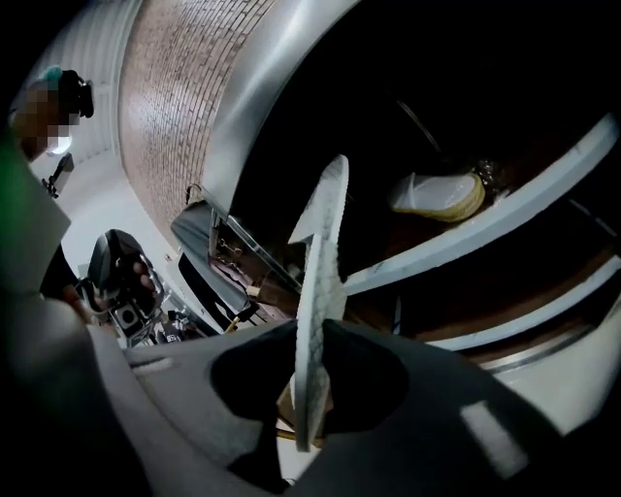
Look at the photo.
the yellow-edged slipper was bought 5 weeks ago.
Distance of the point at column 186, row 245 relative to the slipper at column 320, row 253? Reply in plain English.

Close to 0.675 metres.

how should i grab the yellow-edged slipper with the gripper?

gently, by its side edges

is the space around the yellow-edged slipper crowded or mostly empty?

it looks mostly empty.

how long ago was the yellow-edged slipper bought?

it was bought 5 weeks ago.

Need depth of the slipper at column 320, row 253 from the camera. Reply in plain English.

Maybe 0.106 metres.

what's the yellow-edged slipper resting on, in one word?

shelf

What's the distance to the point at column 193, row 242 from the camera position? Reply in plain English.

The point at column 193, row 242 sits about 0.539 metres away.

